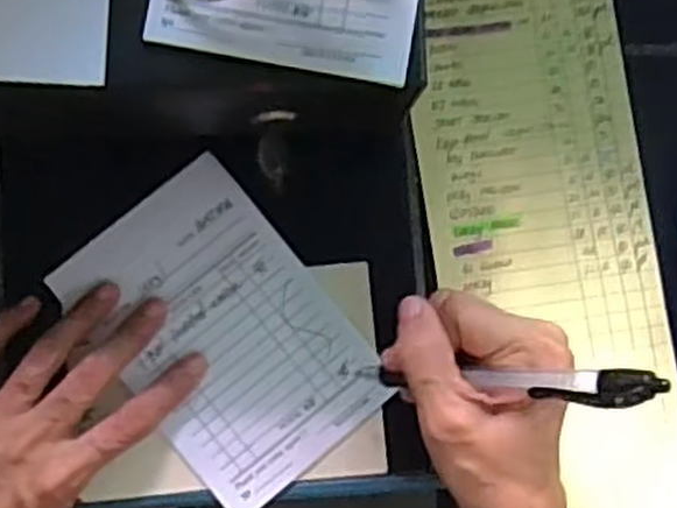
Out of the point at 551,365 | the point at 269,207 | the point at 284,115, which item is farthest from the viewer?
the point at 269,207

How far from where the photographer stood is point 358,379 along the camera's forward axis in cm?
42.3

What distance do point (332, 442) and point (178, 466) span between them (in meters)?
0.073

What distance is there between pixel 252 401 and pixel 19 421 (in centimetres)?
10.6

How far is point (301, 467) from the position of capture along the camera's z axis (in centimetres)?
41.5

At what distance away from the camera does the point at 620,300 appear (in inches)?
17.32

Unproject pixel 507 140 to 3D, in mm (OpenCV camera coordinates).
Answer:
(82, -56, 444)

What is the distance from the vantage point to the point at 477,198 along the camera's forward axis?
0.440 meters

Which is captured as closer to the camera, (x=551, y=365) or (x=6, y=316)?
(x=551, y=365)

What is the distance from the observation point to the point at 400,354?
355mm

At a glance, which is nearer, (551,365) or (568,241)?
(551,365)

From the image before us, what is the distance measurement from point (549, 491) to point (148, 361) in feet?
0.608

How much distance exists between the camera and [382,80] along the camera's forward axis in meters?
0.339

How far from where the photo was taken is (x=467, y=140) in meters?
0.442

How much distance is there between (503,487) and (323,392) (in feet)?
0.337

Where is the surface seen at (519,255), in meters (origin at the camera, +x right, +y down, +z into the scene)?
(0.087, 0.001, 0.437)

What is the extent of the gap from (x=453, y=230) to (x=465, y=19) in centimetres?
10.5

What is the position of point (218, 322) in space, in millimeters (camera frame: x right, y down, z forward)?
(-57, 32, 418)

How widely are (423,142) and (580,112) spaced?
0.079 meters

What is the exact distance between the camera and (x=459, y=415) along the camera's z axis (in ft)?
1.134

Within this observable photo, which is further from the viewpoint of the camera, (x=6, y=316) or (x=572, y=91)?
(x=572, y=91)

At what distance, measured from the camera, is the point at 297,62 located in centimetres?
33.5

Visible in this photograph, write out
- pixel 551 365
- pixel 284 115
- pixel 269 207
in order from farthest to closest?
pixel 269 207
pixel 284 115
pixel 551 365
